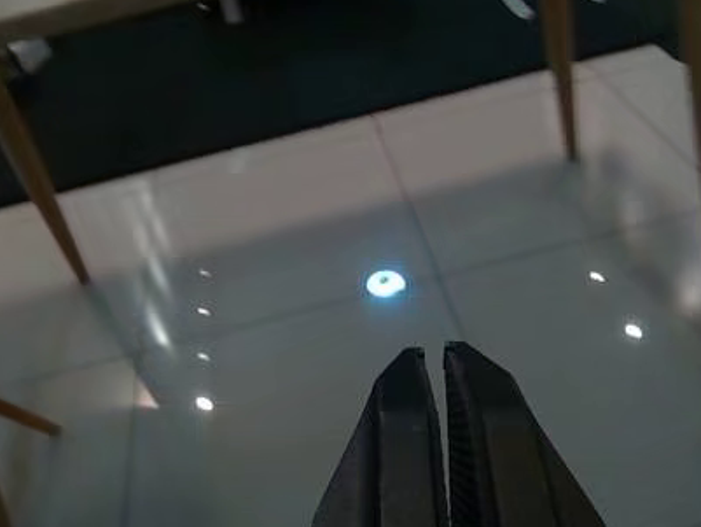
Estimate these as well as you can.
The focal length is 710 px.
[request] Is the surface at (635, 261) more in the foreground than the surface at (416, 498)? Reply YES or NO.
[reply] NO
[request] please estimate depth for the surface at (0, 104)
[reply] Maybe 1.105 m.
[request] what is distance of the surface at (55, 205) to the camera
[reply] Close to 1.278 m.
[request] Is the surface at (691, 461) at a shallower depth than the surface at (469, 310)? Reply YES or NO.
[reply] YES
